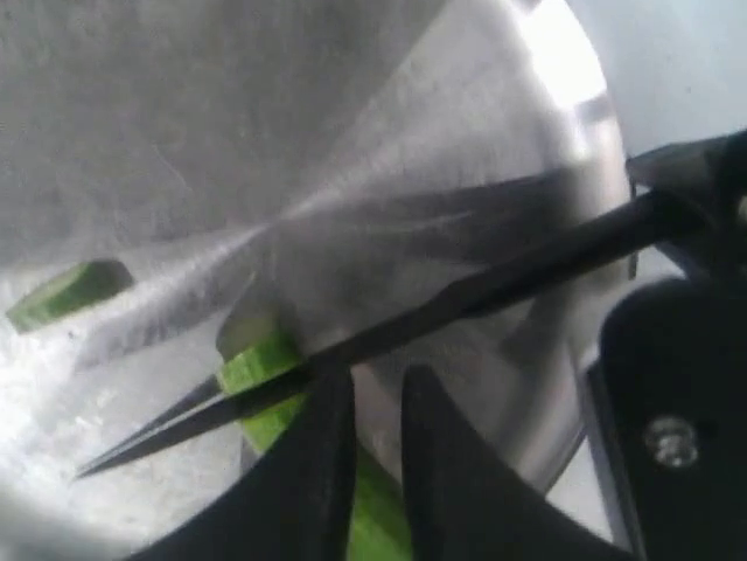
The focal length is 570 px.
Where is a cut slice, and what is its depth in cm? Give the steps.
Pixel: (70, 293)
Edge pixels: (60, 274), (76, 311)
Apparent size = √((76 − 60)² + (311 − 274)²) = 40 px
Physical size ≈ 1.1 cm
Depth = focal length × physical size ÷ apparent size = 570 × 1.1 ÷ 40 = 15.7 cm
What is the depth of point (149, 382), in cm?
16.7
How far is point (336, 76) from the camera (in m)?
0.19
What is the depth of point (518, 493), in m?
0.07
